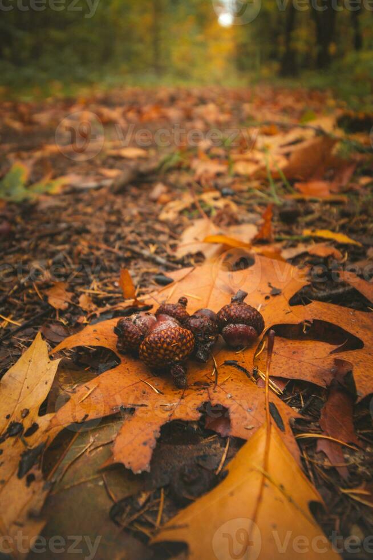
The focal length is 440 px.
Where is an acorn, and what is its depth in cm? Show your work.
Location: (167, 348)
Edges: (159, 314), (177, 386)
Size in pixels = √((177 - 159)² + (386 - 314)²) = 74 px
True size ≈ 2.5 cm
Depth = focal length · true size / size in pixels = 440 · 2.5 / 74 = 14.9 cm
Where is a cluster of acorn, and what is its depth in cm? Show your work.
Location: (186, 333)
Edges: (116, 346), (262, 319)
Size in pixels = √((262 - 116)² + (346 - 319)²) = 148 px
True size ≈ 5.3 cm
Depth = focal length · true size / size in pixels = 440 · 5.3 / 148 = 15.8 cm
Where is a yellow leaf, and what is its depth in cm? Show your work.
Location: (331, 236)
Edges: (303, 230), (360, 243)
Size in pixels = √((360 - 303)² + (243 - 230)²) = 58 px
True size ≈ 2.9 cm
Depth = focal length · true size / size in pixels = 440 · 2.9 / 58 = 22.0 cm
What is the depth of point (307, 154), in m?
0.290
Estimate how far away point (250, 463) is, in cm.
12.0
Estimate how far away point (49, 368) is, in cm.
14.5
